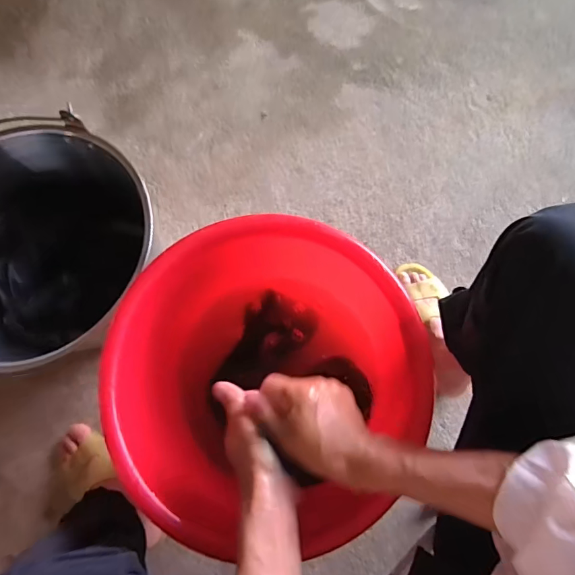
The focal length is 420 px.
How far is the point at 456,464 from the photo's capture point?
34.5 centimetres

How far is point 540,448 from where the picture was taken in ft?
1.05

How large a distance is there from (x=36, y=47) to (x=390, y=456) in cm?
112.4

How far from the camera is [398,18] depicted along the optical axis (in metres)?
0.95

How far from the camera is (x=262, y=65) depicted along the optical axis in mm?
945

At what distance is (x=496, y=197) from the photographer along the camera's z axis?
2.806 feet

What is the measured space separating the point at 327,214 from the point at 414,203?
0.602ft

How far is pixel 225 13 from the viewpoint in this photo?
38.46 inches

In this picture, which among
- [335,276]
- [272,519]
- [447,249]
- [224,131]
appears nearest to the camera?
[272,519]

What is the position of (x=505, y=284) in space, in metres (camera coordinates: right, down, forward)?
(0.197, -0.002, 0.372)

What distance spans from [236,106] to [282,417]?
2.461ft

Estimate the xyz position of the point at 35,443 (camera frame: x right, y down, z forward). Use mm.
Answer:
(-455, 283, 803)

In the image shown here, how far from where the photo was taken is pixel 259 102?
0.93 m

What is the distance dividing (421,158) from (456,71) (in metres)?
0.23

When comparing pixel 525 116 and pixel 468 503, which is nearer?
pixel 468 503

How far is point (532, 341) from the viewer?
0.36 meters

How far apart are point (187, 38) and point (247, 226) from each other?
2.319 ft

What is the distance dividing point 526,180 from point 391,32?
45.3 centimetres

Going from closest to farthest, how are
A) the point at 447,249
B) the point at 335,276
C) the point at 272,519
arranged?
the point at 272,519, the point at 335,276, the point at 447,249

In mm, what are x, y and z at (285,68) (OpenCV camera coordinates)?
(-3, -491, 942)

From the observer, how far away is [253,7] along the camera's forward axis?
0.97 metres

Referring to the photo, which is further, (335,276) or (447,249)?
(447,249)
